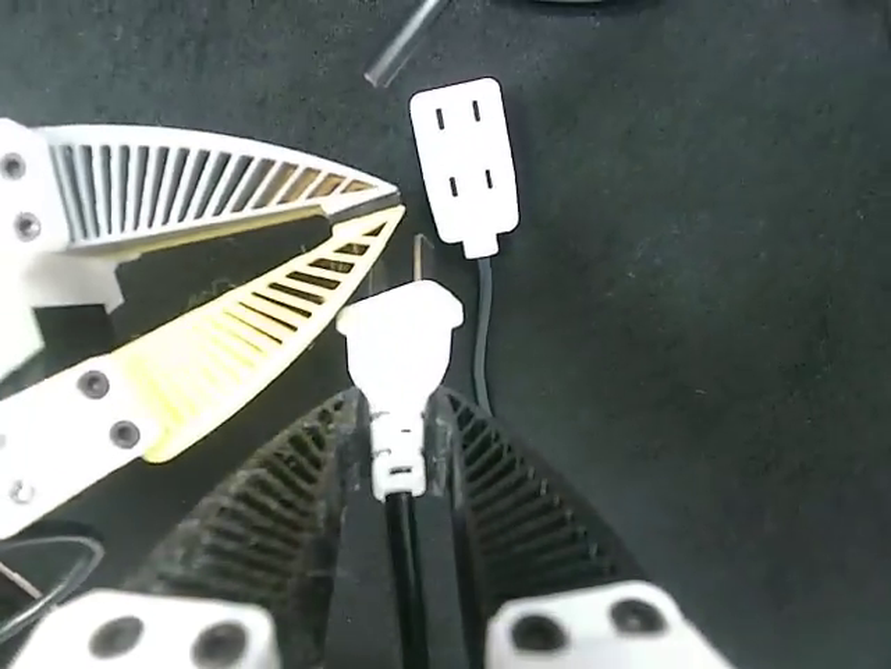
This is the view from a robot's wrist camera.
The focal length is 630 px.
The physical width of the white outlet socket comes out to 3 centimeters.
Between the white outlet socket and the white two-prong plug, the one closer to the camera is the white two-prong plug.
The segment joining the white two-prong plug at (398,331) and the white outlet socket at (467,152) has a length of 10 centimeters.
